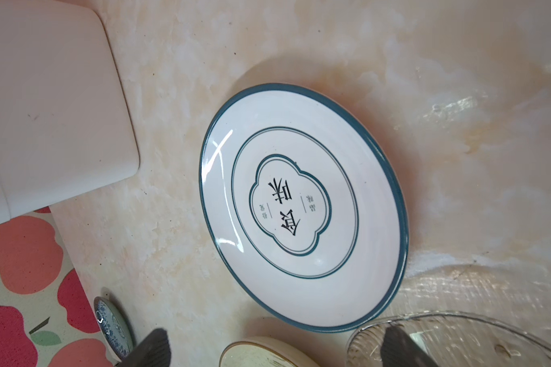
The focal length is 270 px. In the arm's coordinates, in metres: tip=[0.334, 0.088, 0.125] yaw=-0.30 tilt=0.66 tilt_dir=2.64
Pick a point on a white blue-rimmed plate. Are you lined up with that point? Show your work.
White blue-rimmed plate: at (302, 208)
Spot straight below the gripper: (370, 226)
Offset right in the picture ~ -0.053 m
Offset up in the picture ~ -0.004 m
Picture right, in the arm's axes = (cos(yaw), sin(yaw)) = (cos(-0.30), sin(-0.30)) = (0.955, -0.296)
Picture up, in the arm's axes = (-sin(yaw), cos(yaw)) = (0.296, 0.955)
Move = offset right * picture right + offset up * picture up = -0.053 * (0.955, -0.296) + (-0.004) * (0.296, 0.955) = (-0.052, 0.012) m
Target = tip + move = (0.334, 0.088) + (-0.052, 0.012) = (0.282, 0.100) m
Distance to move = sqrt((-0.052)**2 + 0.012**2) = 0.053 m
Lined up (within 0.02 m)? 0.053 >= 0.02, so no
